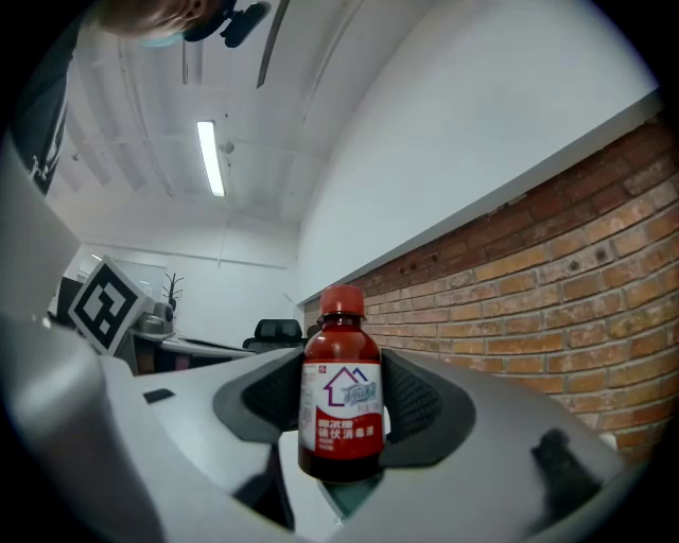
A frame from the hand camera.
[request] does the surface at (358,147) sit further than 200 cm away from the lens
[reply] no
[request] Give me the depth of the surface at (220,298). In centimeters, please. Leave out the unit.
[reply] 244.1
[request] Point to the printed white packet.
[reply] not in frame
[request] Find a small bottle. Give the pixel, then the depth in centimeters.
[reply] (341,390), 7.0 cm
